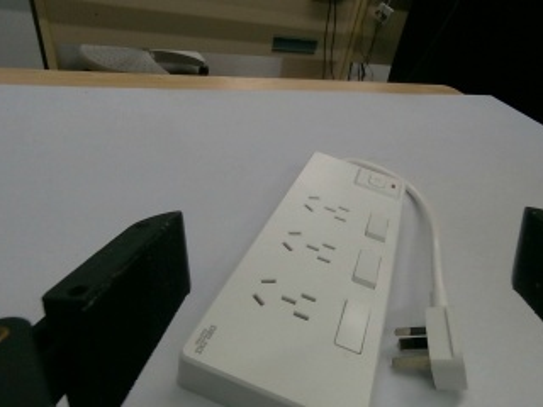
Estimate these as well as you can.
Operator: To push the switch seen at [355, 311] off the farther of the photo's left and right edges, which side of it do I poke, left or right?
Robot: right
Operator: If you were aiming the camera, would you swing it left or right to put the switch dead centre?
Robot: right
